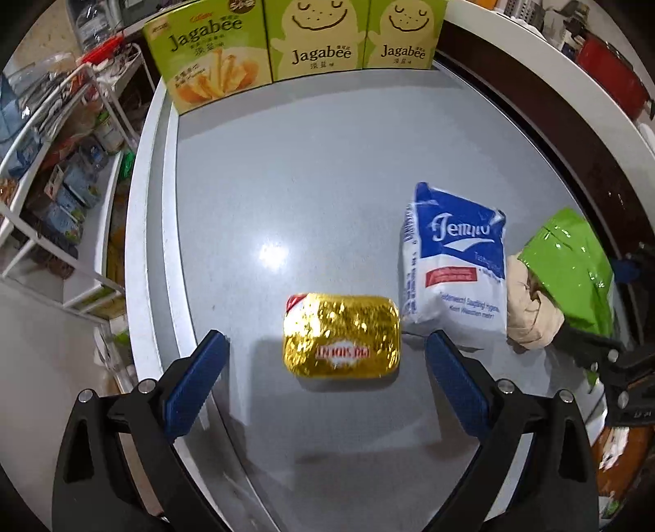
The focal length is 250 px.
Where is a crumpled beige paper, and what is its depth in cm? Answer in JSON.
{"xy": [528, 311], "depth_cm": 9.6}
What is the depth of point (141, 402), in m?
0.054
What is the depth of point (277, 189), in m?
0.148
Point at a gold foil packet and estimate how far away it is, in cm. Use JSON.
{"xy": [342, 336], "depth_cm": 9.9}
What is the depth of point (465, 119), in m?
0.187
